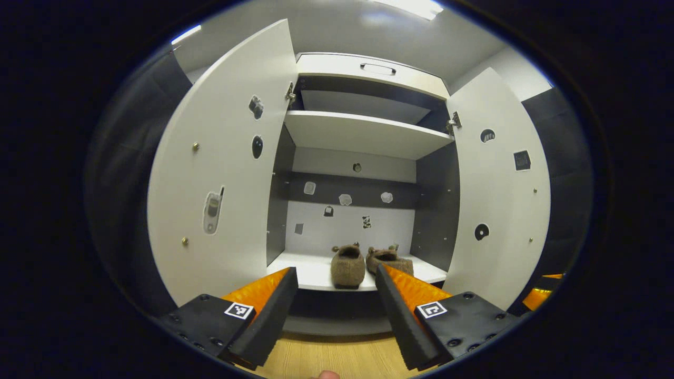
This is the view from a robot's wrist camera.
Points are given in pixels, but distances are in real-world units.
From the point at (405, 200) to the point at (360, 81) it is 51.6 cm.
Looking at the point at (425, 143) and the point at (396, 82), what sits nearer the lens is the point at (396, 82).
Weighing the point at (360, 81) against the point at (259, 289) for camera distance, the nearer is the point at (259, 289).
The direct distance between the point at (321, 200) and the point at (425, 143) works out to 42.4 cm.
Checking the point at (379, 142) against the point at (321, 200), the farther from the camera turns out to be the point at (321, 200).
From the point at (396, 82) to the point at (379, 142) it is 22.9 cm.
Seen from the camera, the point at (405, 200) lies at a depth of 63.7 cm.
